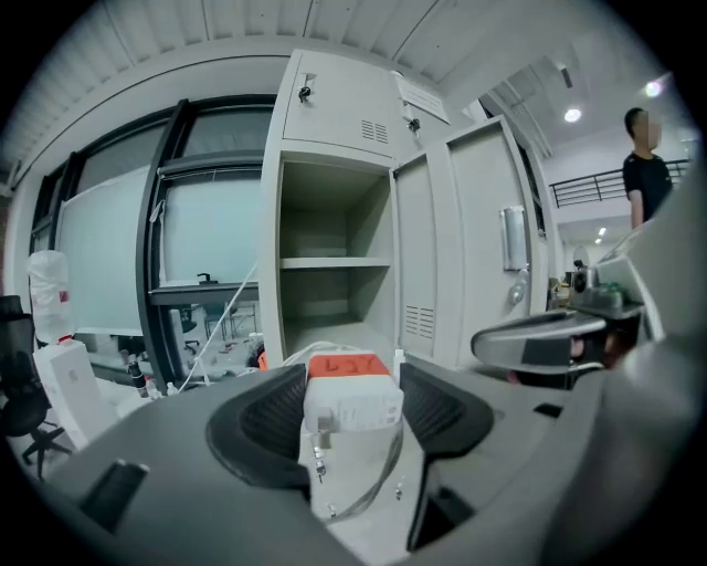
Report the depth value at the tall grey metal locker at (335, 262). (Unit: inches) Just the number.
14.2
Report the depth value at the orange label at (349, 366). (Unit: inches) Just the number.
3.8
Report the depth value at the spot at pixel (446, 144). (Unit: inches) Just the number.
8.9
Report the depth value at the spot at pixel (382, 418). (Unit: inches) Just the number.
3.1
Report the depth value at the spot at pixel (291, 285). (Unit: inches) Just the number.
26.1
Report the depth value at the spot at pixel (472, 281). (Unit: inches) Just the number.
9.3
